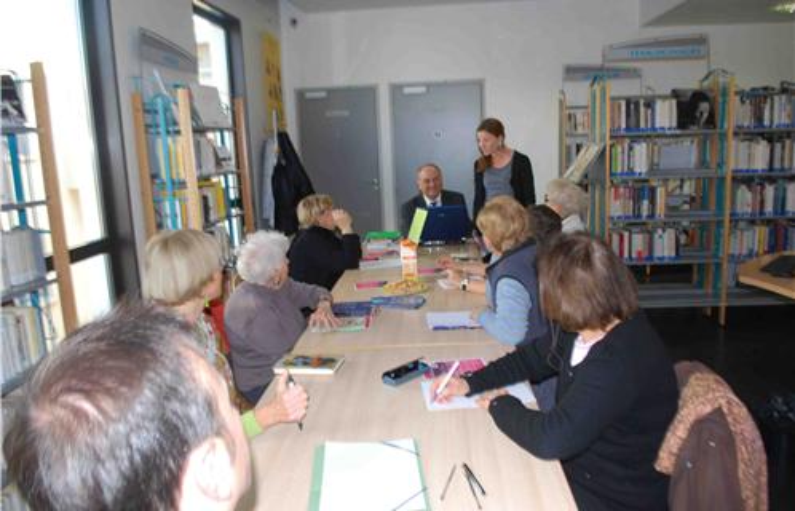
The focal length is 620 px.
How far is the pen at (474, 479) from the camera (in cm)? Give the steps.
Edges: (462, 462), (485, 495)
Real size parallel to the image plane ≈ 9.2 cm
Apparent size = √((485 − 462)² + (495 − 462)²) = 40 px
Distance from the camera = focal length × real size / apparent size = 620 × 9.2 / 40 = 142.6 cm
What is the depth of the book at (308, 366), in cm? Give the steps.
Edges: (274, 365), (341, 365)
Real size parallel to the image plane ≈ 23.1 cm
Apparent size = 341 − 274 = 67 px
Distance from the camera = focal length × real size / apparent size = 620 × 23.1 / 67 = 213.8 cm
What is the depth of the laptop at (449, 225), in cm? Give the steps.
Edges: (424, 226), (472, 226)
Real size parallel to the image plane ≈ 33.6 cm
Apparent size = 472 − 424 = 48 px
Distance from the camera = focal length × real size / apparent size = 620 × 33.6 / 48 = 434.0 cm
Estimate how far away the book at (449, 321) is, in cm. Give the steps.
Edges: (426, 321), (477, 320)
Real size parallel to the image plane ≈ 21.5 cm
Apparent size = √((477 − 426)² + (321 − 320)²) = 51 px
Distance from the camera = focal length × real size / apparent size = 620 × 21.5 / 51 = 261.4 cm
